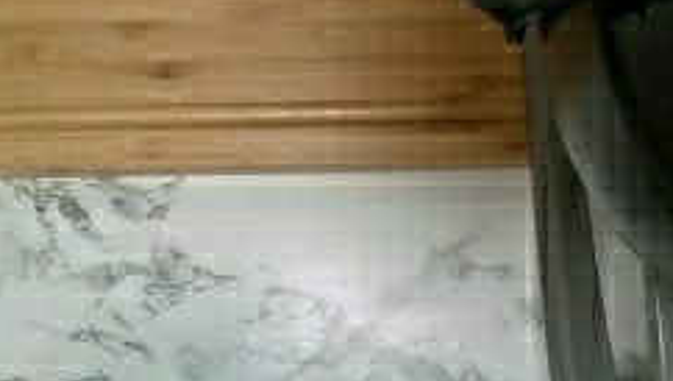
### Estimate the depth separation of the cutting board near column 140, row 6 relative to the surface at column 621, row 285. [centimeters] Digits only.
4.4

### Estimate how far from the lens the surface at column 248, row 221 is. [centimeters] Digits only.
33.0

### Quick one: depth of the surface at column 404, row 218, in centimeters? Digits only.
32.5

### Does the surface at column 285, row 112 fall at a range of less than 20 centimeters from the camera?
No

